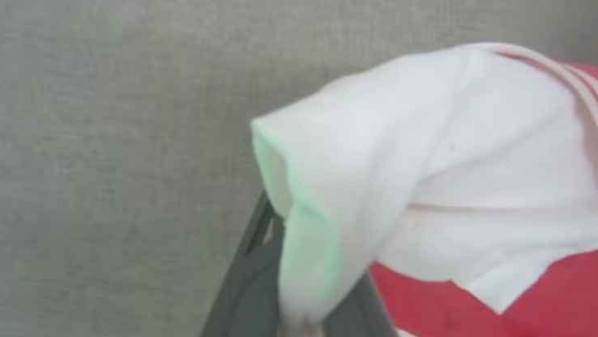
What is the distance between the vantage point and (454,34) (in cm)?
22.6

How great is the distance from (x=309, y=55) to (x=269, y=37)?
0.024 meters

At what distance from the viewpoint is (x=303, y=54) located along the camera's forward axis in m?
0.209

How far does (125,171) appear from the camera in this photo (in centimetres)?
19.1

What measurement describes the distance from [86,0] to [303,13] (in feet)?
0.396

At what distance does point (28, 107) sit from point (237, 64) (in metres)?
0.106

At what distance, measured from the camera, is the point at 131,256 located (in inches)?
7.28

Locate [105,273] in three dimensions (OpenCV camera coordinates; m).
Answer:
(-0.087, 0.047, 0.183)

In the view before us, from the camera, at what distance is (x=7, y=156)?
0.189 m

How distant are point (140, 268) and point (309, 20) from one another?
0.153 meters

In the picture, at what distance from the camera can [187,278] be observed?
0.607ft

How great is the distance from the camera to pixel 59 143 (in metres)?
0.191

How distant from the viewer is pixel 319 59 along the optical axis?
210 millimetres

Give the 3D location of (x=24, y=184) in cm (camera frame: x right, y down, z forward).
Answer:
(-13.0, 0.8, 18.7)

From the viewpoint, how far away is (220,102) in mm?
200

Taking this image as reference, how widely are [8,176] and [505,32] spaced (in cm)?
28.3

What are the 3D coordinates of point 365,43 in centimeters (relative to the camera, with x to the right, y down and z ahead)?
(3.8, -7.0, 21.6)

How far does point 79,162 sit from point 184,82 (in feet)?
0.206
